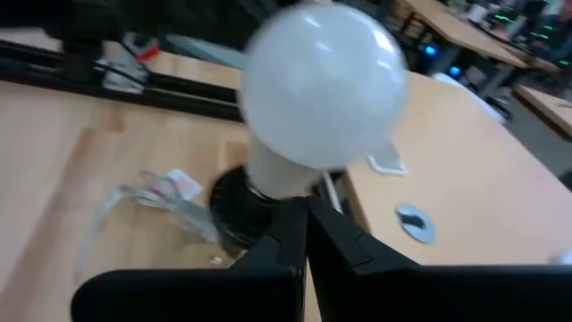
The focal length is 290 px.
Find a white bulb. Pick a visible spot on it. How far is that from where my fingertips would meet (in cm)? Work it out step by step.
Where the fingertips would meet: pixel (312, 209), depth ~ 10.9 cm
White bulb: pixel (323, 94), depth ~ 8.8 cm
Ahead = object depth - fingertip depth = 8.8 - 10.9 = -2.1 cm
Right of the fingertips ~ 0.1 cm
Down from the fingertips ~ -3.8 cm
Total distance = sqrt(ahead**2 + right**2 + down**2) = sqrt((-2.1)**2 + 0.1**2 + (-3.8)**2) = 4.3 cm
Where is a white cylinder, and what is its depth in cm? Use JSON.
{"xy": [282, 179], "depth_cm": 11.4}
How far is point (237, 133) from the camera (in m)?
0.501
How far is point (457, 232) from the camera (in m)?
0.519
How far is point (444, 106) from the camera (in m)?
0.952
